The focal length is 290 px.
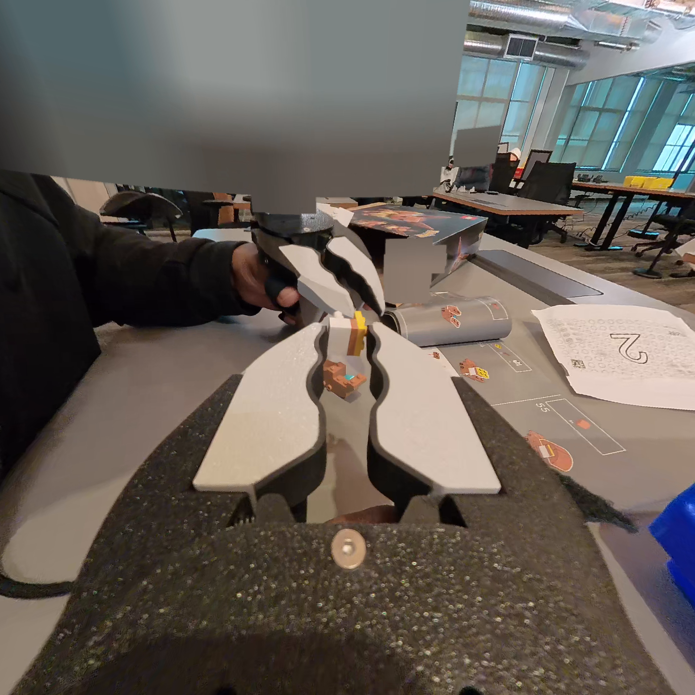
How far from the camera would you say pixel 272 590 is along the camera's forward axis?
4.5 centimetres

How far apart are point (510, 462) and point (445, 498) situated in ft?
0.063

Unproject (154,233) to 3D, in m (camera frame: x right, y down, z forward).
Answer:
(-1.384, -0.817, 2.093)

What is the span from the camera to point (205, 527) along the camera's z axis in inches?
2.19

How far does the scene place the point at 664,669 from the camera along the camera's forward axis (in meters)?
0.124

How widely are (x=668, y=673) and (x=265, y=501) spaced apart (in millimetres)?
196

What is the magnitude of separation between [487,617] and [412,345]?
0.079 m

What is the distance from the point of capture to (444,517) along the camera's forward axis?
2.50 inches

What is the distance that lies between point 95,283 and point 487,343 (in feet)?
1.385

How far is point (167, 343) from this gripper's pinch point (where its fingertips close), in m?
0.260

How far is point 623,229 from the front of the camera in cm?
483.1

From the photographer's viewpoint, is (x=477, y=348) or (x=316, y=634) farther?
(x=477, y=348)

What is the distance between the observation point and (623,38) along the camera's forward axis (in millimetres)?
4436

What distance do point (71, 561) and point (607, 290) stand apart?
691 millimetres

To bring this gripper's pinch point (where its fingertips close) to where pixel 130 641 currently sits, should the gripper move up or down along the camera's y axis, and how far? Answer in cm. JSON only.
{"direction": "down", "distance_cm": 5.0}

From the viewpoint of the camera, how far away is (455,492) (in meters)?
0.063

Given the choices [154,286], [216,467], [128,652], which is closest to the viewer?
[128,652]

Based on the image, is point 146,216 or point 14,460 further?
point 146,216

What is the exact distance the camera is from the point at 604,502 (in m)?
0.180

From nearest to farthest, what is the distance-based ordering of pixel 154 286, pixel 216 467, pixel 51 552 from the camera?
pixel 216 467, pixel 51 552, pixel 154 286

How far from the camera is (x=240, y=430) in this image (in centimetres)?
7.5

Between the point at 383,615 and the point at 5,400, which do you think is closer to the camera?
the point at 383,615

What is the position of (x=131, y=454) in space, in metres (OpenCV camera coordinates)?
(-0.150, 0.074, 0.202)

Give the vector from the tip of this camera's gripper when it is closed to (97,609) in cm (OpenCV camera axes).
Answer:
(-3.9, 5.0, -9.9)

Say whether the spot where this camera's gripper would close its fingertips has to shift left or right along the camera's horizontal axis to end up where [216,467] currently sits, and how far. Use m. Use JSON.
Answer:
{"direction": "left", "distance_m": 0.029}

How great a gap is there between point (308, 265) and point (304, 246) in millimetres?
29

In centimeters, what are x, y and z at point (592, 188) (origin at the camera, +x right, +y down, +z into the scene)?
(303.7, -198.0, 362.1)
